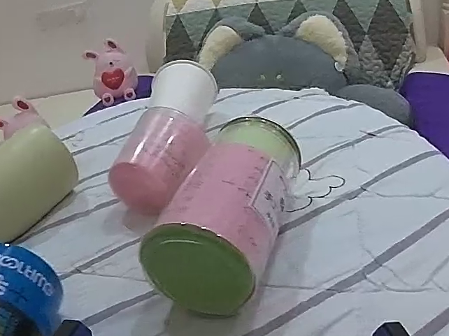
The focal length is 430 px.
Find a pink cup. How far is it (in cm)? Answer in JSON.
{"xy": [165, 145], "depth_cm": 32.4}
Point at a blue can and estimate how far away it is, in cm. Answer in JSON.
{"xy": [1, 312], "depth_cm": 19.5}
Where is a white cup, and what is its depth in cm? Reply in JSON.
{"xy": [184, 85], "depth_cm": 41.9}
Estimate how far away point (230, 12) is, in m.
1.040
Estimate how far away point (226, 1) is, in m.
1.051
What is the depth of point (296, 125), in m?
0.420
